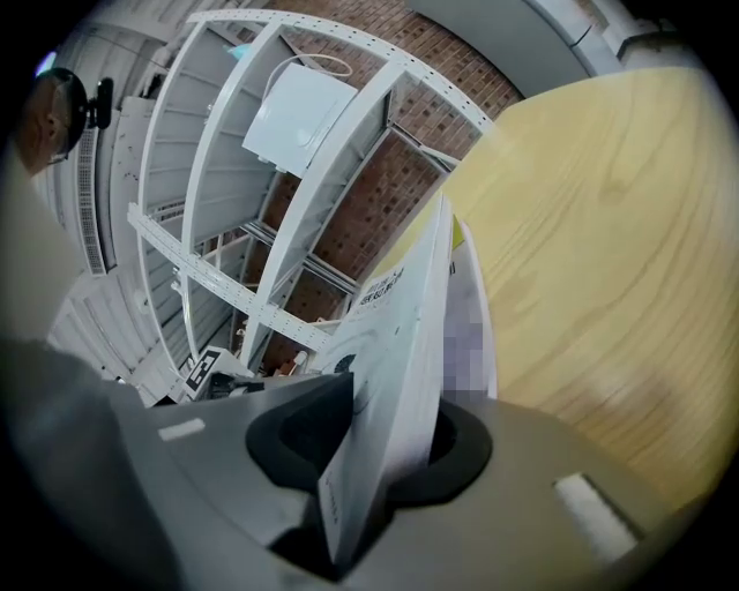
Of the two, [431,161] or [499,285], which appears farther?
[431,161]

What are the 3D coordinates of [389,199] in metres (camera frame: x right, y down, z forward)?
(0.089, -0.557, 0.997)

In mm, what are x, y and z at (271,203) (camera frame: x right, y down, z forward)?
(-682, -569, 985)

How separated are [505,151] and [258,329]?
3.321 ft

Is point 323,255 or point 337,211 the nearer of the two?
point 337,211

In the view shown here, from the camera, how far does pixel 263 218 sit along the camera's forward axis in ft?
3.32

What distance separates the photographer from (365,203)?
1014mm

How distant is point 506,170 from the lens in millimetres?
168

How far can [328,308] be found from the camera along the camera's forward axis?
4.711 ft

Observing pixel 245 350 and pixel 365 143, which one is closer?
pixel 365 143

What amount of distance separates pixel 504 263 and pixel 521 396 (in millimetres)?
102

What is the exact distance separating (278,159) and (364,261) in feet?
2.84

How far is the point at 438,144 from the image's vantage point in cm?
81.6

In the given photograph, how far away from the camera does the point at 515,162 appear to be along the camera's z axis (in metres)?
0.16

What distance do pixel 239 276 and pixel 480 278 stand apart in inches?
62.22

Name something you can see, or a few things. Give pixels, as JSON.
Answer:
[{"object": "cover", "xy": [398, 346]}]

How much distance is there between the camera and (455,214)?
0.24 m

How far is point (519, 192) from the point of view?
13.8 centimetres
